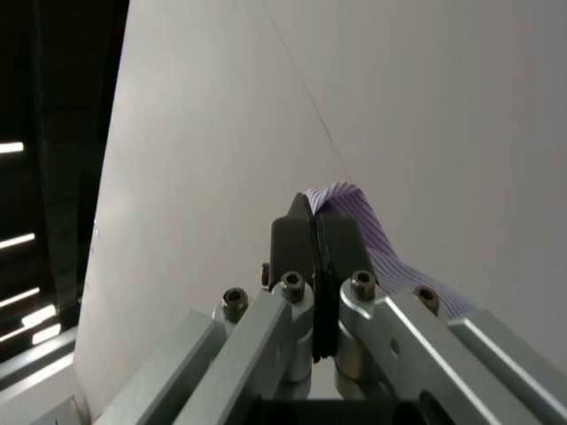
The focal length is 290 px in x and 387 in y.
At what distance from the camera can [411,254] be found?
0.471 m
